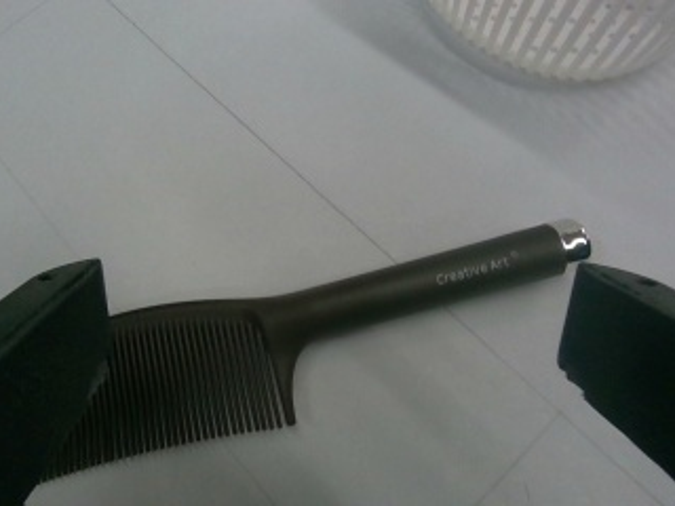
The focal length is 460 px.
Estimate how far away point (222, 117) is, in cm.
20.8
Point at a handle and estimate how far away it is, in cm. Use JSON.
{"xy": [528, 256], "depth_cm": 15.5}
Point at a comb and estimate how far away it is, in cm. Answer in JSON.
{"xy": [197, 386], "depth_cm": 16.4}
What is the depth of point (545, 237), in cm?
15.6
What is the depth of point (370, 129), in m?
0.198
